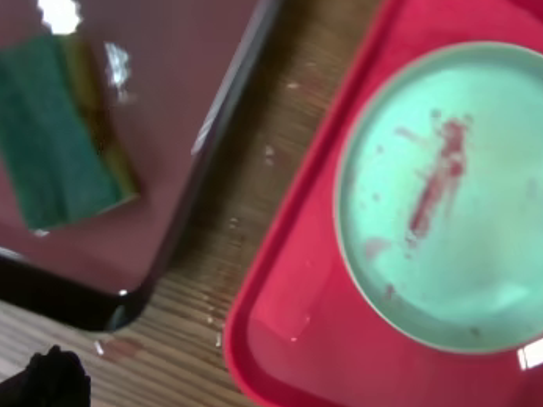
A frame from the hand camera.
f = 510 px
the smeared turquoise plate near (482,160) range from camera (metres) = 0.32
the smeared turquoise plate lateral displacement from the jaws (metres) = 0.09 right
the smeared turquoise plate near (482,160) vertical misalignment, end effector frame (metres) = 0.05 down
